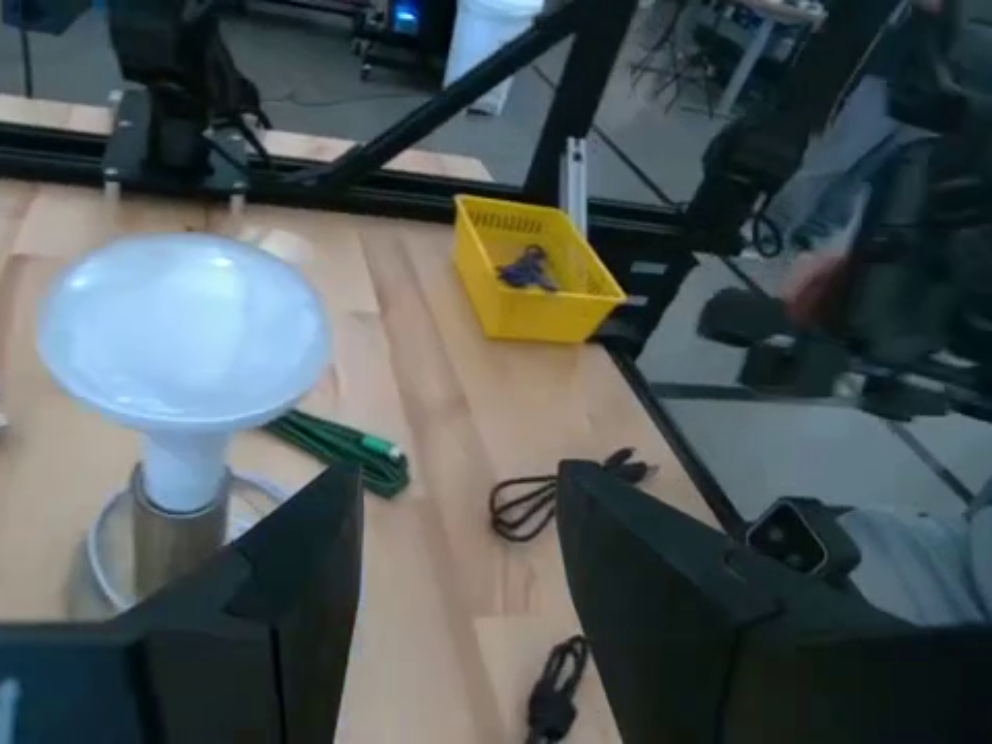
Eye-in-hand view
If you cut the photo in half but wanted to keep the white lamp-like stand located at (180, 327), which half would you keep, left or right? left
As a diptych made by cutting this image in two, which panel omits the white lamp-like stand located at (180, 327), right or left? right
